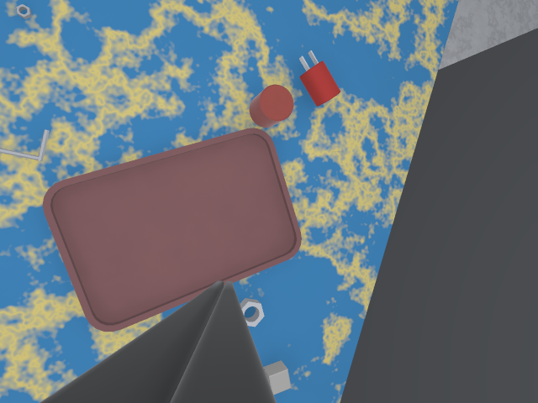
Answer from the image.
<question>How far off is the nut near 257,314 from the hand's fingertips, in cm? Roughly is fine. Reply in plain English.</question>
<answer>Straight-line range from the fingertips to the nut near 257,314: 25 centimeters.</answer>
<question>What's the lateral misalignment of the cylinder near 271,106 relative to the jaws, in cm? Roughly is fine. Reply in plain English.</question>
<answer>With respect to the gripper tips, the lateral displacement of the cylinder near 271,106 is 2 centimeters to the right.</answer>
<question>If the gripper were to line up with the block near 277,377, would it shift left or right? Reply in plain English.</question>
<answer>To line up with the block near 277,377, the gripper must shift right.</answer>
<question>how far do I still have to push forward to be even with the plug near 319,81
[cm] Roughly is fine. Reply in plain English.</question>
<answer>The fingertips would come level with the plug near 319,81 after a forward move of 23 centimeters.</answer>
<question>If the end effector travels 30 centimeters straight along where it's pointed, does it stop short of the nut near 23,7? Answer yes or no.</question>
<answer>No.</answer>
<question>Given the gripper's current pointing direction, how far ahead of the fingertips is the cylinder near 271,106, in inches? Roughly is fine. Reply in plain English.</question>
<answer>Looking down the gripper's axis, the fingertips are behind the cylinder near 271,106 by 8 inches.</answer>
